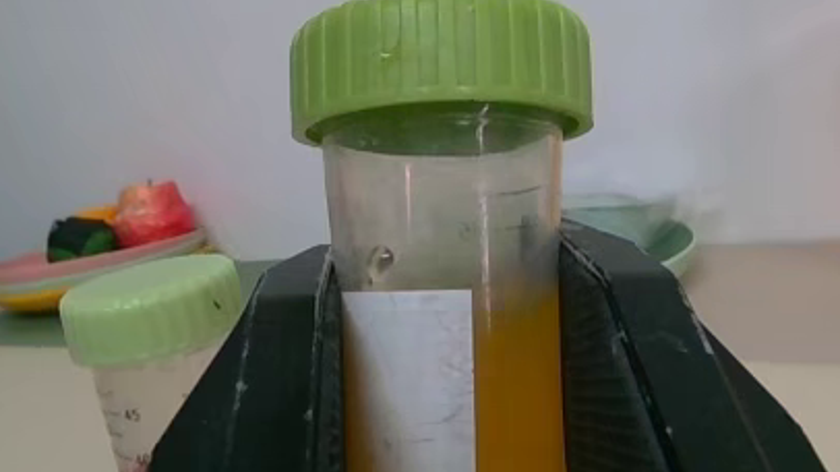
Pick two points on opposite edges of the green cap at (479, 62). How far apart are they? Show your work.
Actual size ≈ 3.2 cm
Edge pixels: (289, 67), (589, 60)
Size in the image = √((589 − 289)² + (67 − 60)²) = 300 px
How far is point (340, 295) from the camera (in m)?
0.086
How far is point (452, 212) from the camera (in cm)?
8.1
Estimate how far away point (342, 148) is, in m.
0.086
